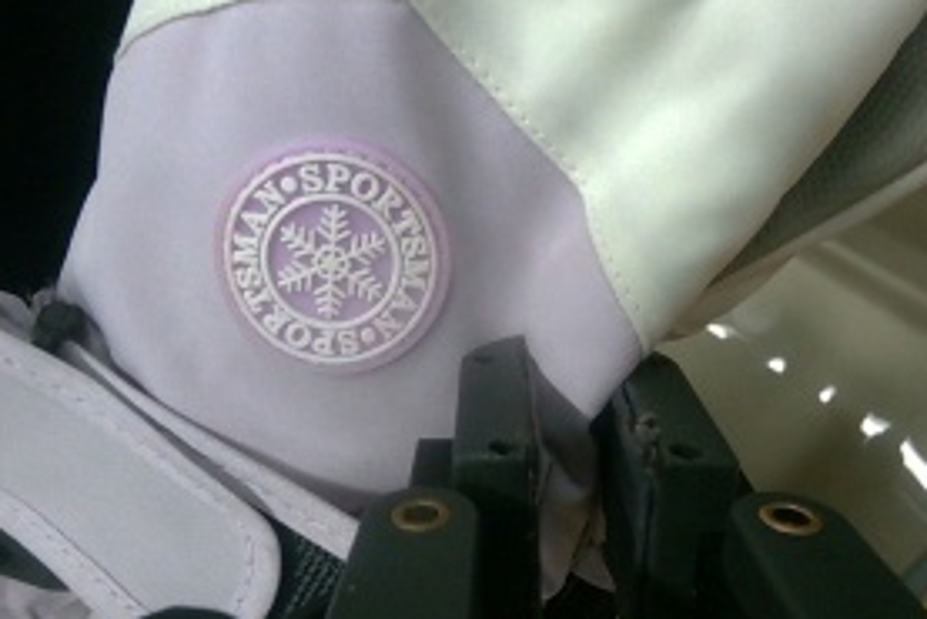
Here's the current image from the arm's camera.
[request] Is the breadth of the round snowflake badge smaller than 1 cm?
a: Yes b: No
[reply] b
[request] How far into the scene is the round snowflake badge, counting from the camera?
a: 5.1 cm b: 17.4 cm c: 9.4 cm d: 2.7 cm
[reply] c
